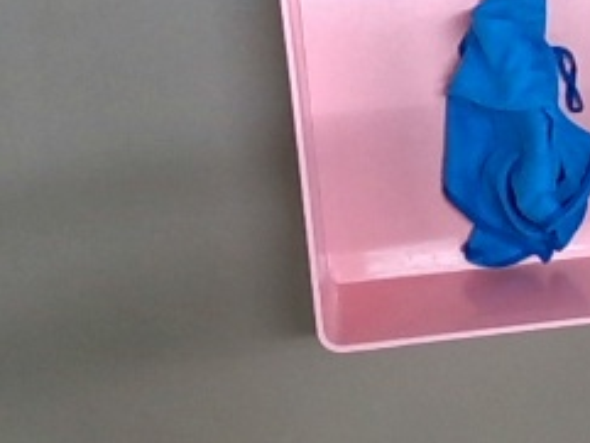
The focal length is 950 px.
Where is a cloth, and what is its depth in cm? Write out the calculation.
Pixel: (520, 165)
Edges: (446, 127), (583, 127)
Apparent size = 583 - 446 = 137 px
True size ≈ 9.2 cm
Depth = focal length * true size / apparent size = 950 * 9.2 / 137 = 63.8 cm
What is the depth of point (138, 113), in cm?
62.9
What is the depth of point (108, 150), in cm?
63.3
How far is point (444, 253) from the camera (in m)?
0.65
